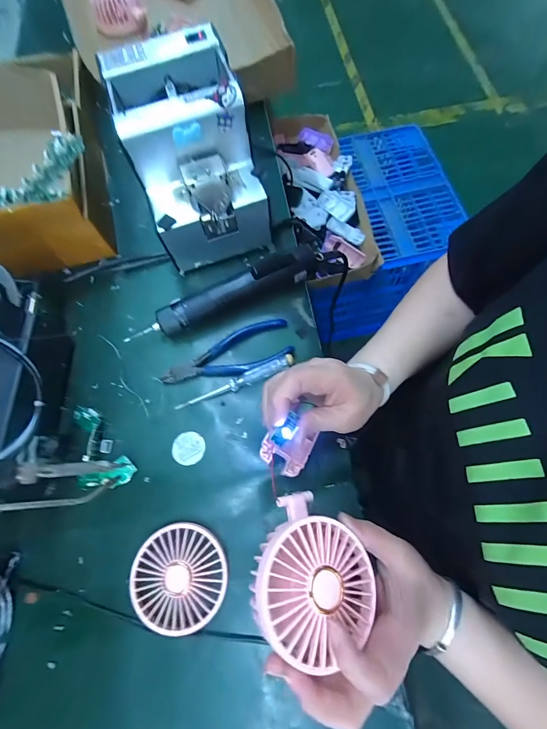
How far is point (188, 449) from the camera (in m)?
0.34
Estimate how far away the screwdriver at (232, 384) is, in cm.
35.8
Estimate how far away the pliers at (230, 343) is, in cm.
37.1
